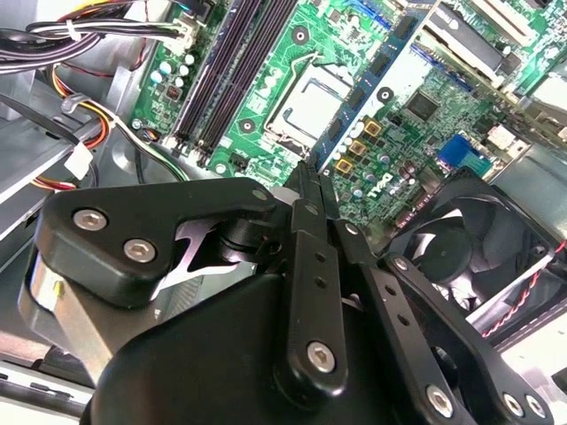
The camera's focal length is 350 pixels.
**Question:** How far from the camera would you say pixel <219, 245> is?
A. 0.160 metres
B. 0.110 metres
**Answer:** B

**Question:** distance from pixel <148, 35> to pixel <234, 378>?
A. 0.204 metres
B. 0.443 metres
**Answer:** A

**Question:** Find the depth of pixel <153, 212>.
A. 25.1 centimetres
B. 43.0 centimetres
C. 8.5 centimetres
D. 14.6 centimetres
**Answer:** C

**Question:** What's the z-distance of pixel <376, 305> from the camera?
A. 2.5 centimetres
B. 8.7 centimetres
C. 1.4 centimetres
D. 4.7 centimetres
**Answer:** B

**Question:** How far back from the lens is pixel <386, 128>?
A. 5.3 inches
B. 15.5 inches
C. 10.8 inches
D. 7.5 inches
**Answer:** C

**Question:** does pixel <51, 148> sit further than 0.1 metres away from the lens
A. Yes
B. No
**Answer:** A

